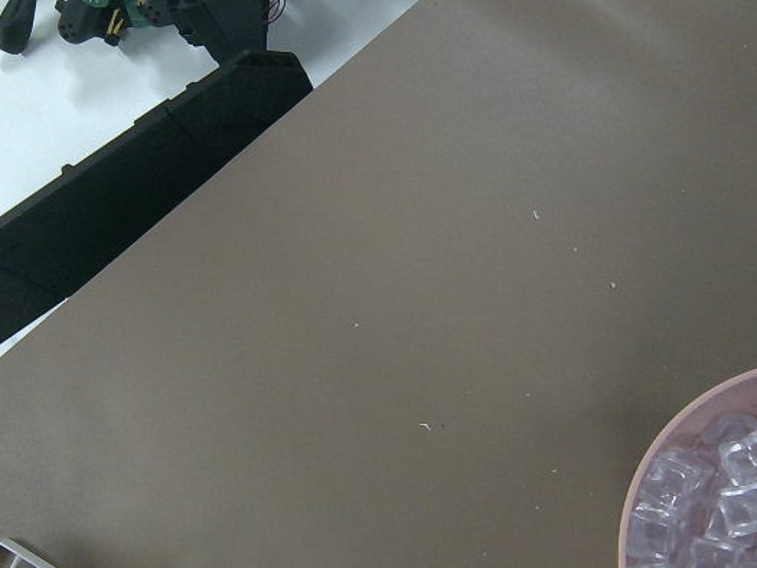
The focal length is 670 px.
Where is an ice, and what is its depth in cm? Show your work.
Location: (747, 505)
Opposite edges: (742, 486), (753, 532)
Span in pixels = √((753 - 742)² + (532 - 486)²) = 47 px
Actual span ≈ 2.3 cm
Depth = focal length × actual span / span in pixels = 670 × 2.3 / 47 = 32.8 cm
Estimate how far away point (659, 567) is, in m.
0.327
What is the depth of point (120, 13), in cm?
65.2
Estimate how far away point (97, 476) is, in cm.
48.4
